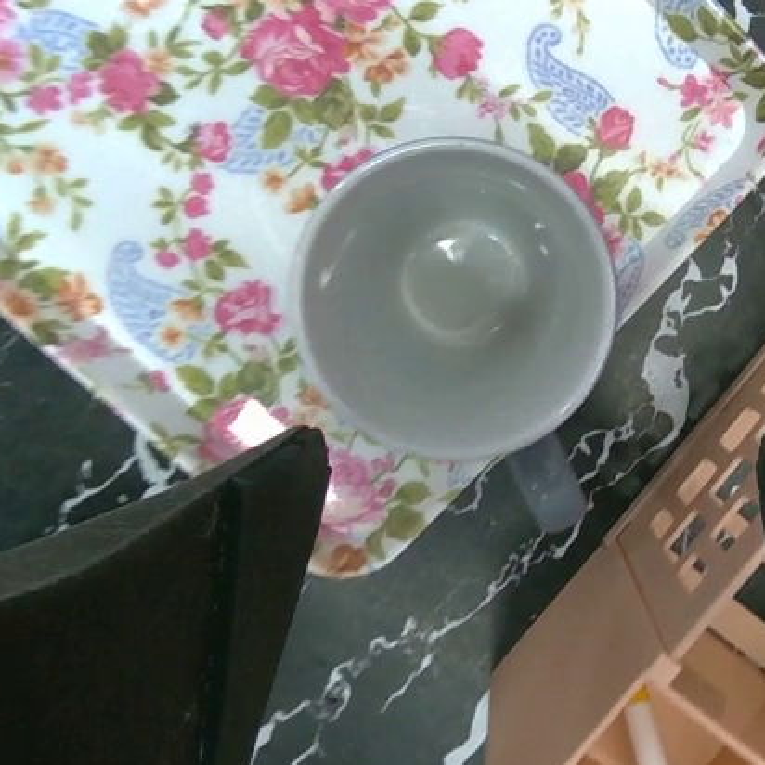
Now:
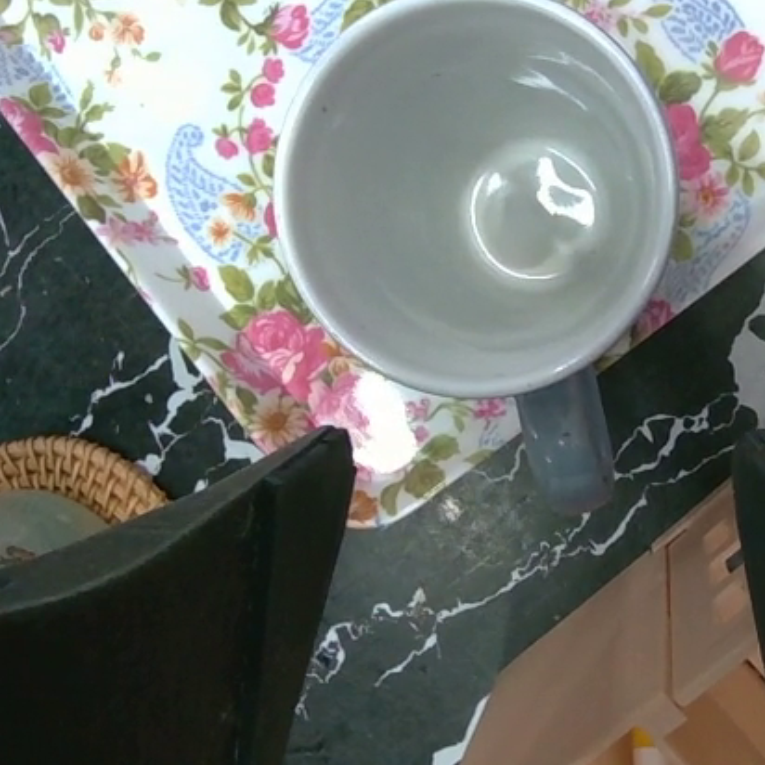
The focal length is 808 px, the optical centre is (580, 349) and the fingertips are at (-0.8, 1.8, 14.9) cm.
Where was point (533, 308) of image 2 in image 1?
[493, 367]
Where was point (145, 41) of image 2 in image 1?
[69, 169]
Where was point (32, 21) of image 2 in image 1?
out of view
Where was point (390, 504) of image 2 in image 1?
[377, 550]
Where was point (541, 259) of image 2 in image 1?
[475, 319]
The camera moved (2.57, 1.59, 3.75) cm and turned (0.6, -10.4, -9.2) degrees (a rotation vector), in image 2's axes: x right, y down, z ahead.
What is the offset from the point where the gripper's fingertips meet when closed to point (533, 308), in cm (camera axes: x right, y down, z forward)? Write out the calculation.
In image 1: (493, 367)
Lens distortion: small
Corrected for the turn = (493, 367) rotated by (-0.6, 10.4, 9.2) degrees = (637, 373)
Parallax in x = 637 - 533 = 104 px
Pixels from centre = 637 - 580 = 57 px
Depth = (focal length * move right - pixels from centre * move ahead) / parallax = (808 * 2.57 - 57 * 3.75) / 104 = (2076.56 - 213.75) / 104 = 1862.81 / 104 = 17.9 cm
Right of the camera = (x - centre x) * depth / focal length = (533 - 580) * 17.9 / 808 = -1.0 cm
Down from the camera = (y - centre y) * depth / focal length = (308 - 349) * 17.9 / 808 = -0.9 cm
From the fingertips = (right, down, depth) - fingertips = (-1.0, -0.9, 17.9) - (-0.8, 1.8, 14.9) = (-0.2, -2.7, 3.0) cm
If I closed now, would that point be between the fingertips? no
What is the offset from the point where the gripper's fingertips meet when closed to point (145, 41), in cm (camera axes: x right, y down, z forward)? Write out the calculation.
In image 1: (69, 169)
Lens distortion: small
Corrected for the turn = (69, 169) rotated by (-0.6, 10.4, 9.2) degrees = (286, 132)
Parallax in x = 286 - 145 = 141 px
Pixels from centre = 286 - 580 = -294 px
Depth = (focal length * move right - pixels from centre * move ahead) / parallax = (808 * 2.57 - (-294) * 3.75) / 141 = (2076.56 - (-1102.5)) / 141 = 3179.06 / 141 = 22.5 cm
Right of the camera ~ -12.2 cm
Down from the camera ~ -8.7 cm
From the fingertips = (right, down, depth) - fingertips = (-12.2, -8.7, 22.5) - (-0.8, 1.8, 14.9) = (-11.4, -10.5, 7.6) cm
If I closed now, would that point be between the fingertips? no
